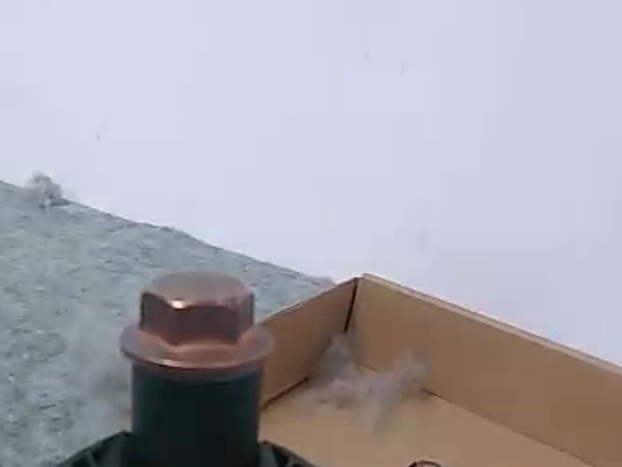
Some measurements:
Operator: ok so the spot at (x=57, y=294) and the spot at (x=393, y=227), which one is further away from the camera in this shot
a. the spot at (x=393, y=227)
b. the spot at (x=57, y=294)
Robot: a.
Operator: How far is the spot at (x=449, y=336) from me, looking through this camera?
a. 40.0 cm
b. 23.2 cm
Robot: a.
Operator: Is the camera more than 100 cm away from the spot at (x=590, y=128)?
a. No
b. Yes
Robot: a.
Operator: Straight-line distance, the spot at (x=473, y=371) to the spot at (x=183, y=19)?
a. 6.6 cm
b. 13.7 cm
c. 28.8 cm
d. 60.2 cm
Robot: c.
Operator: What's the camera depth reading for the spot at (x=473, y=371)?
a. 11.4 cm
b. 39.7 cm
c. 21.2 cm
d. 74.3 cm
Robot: b.
